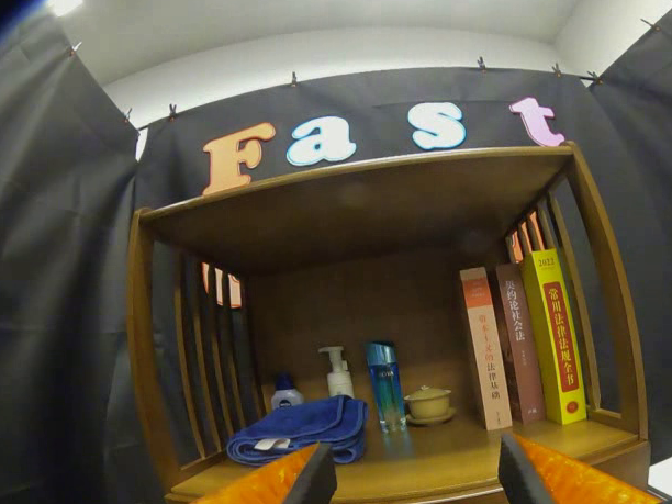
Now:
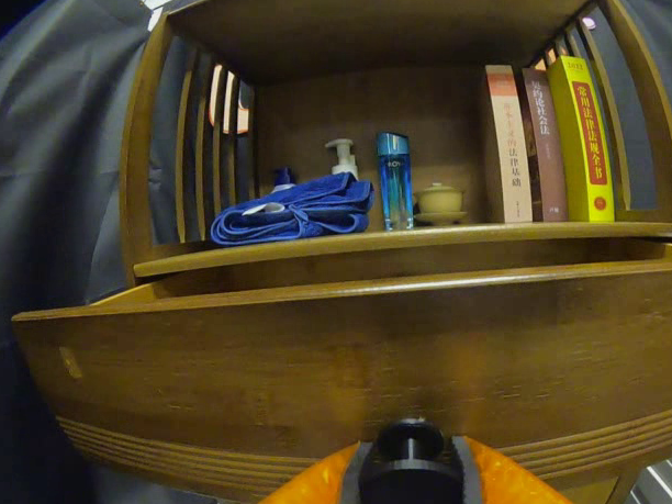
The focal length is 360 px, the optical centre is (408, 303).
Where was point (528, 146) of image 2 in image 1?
[505, 354]
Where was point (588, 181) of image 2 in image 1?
[560, 388]
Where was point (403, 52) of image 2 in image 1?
[381, 246]
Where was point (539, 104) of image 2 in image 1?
[514, 308]
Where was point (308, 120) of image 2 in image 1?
[298, 315]
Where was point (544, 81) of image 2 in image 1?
[518, 280]
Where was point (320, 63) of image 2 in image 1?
[303, 259]
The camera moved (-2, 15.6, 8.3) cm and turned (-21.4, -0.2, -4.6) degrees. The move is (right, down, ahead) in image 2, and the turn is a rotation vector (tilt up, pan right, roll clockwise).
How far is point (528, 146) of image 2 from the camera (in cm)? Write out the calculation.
In image 1: (505, 354)
Lens distortion: too large to triangulate
Depth by eye ≈ 45.6 cm
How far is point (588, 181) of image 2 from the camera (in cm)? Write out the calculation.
In image 1: (560, 388)
Lens distortion: too large to triangulate
Depth by eye ≈ 39.2 cm
